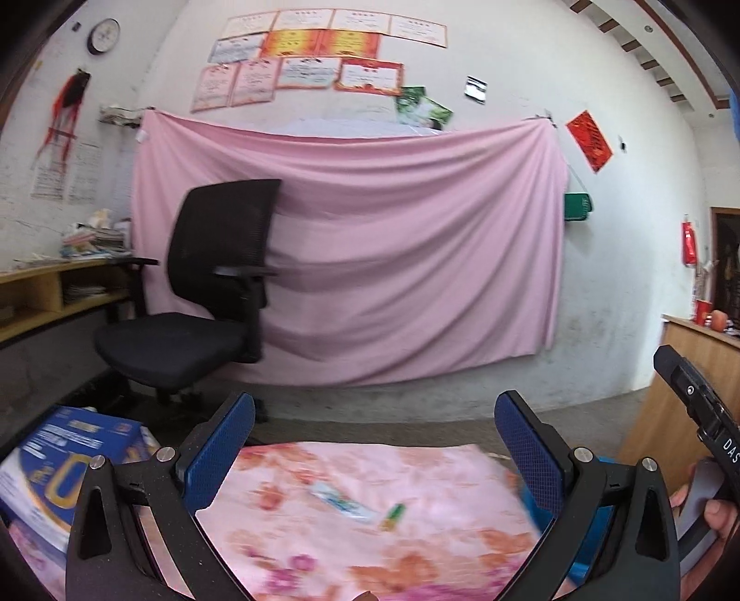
**Question:** I want to know how far the spot at pixel (333, 493) is from the camera. Tell me briefly.
**Answer:** It's about 27.1cm away.

**Question:** I want to know how far the spot at pixel (259, 436) is from the camera. Tell me briefly.
**Answer:** It's about 101.3cm away.

**Question:** I want to know how far the spot at pixel (319, 362) is from the camera. Tell me briefly.
**Answer:** It's about 104.2cm away.

**Question:** I want to know how far the spot at pixel (415, 373) is from the camera. Tell me briefly.
**Answer:** It's about 109.0cm away.

**Question:** I want to know how far the spot at pixel (490, 104) is from the camera. Tell me briefly.
**Answer:** It's about 94.6cm away.

**Question:** I want to know how far the spot at pixel (207, 313) is from the camera. Tell me briefly.
**Answer:** It's about 93.1cm away.

